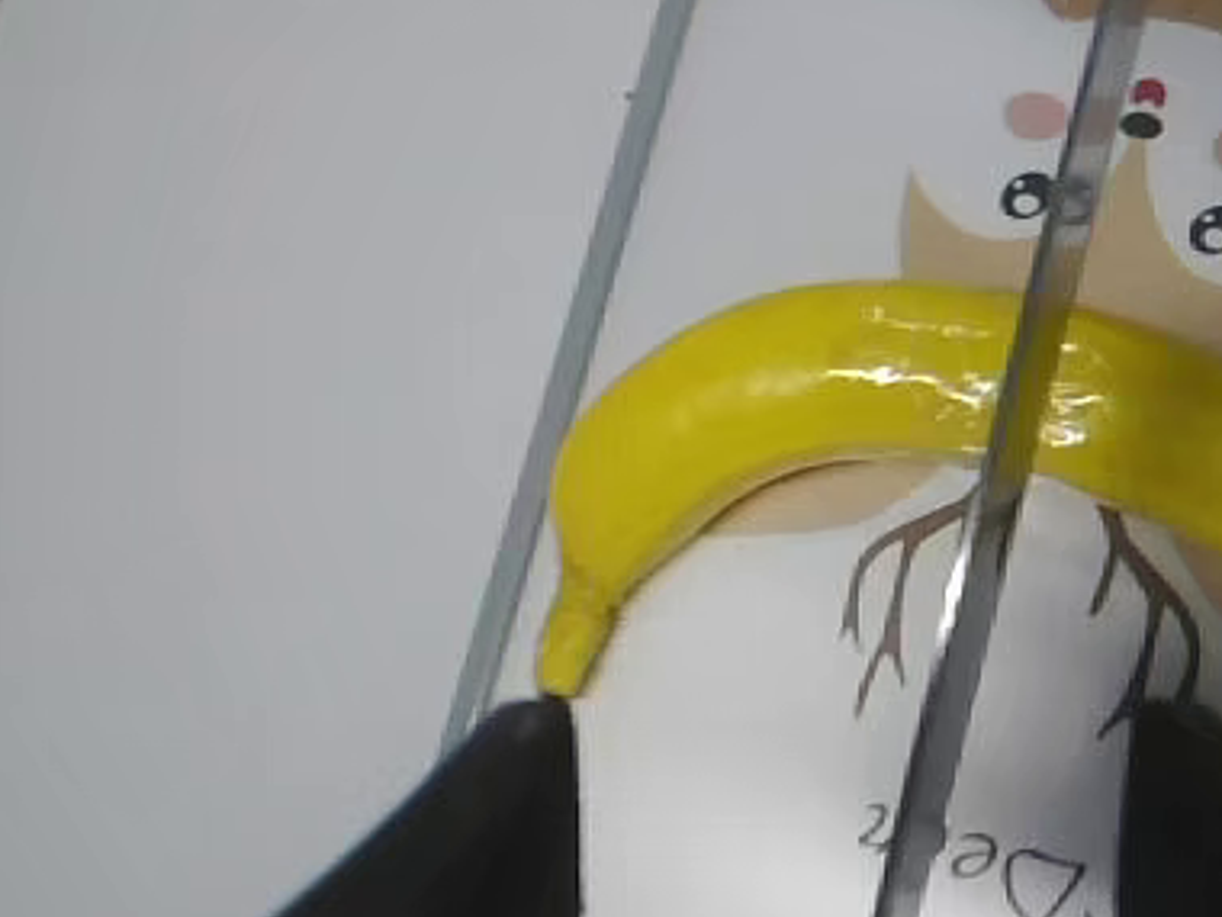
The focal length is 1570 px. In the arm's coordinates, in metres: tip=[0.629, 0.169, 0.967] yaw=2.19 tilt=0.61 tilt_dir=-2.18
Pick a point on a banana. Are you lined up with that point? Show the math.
Banana: pixel (795, 381)
Where the gripper would land, going straight down: (1056, 779)
Error right in the picture ≈ -0.042 m
Error up in the picture ≈ 0.070 m
Picture right, in the arm's axes = (cos(yaw), sin(yaw)) = (cos(2.19), sin(2.19)) = (-0.580, 0.814)
Picture up, in the arm's axes = (-sin(yaw), cos(yaw)) = (-0.814, -0.580)
Move = error right × picture right + error up × picture up = -0.042 × (-0.580, 0.814) + 0.070 × (-0.814, -0.580) = (-0.033, -0.075) m
New position = tip + move = (0.629, 0.169) + (-0.033, -0.075) = (0.596, 0.094) m
Length of the move = √((-0.033)² + (-0.075)²) = 0.082 m
Lined up (within 0.02 m)? 0.082 ≥ 0.02, so no
